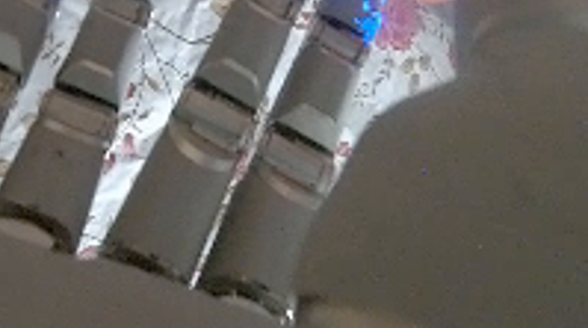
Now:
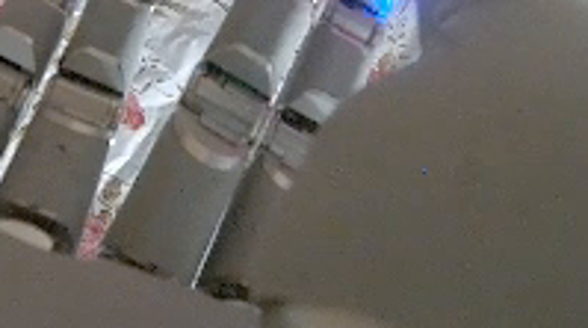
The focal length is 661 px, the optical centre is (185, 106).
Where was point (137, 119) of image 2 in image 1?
out of view
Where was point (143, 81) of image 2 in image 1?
out of view
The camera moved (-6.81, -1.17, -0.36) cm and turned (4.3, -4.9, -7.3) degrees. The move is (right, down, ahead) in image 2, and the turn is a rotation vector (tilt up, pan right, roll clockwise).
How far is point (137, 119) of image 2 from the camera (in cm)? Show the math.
Same point in image 1: out of view, so can't triangulate
Estimated depth ≈ 58.1 cm
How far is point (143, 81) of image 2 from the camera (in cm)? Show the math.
Same point in image 1: out of view, so can't triangulate
Estimated depth ≈ 58.2 cm
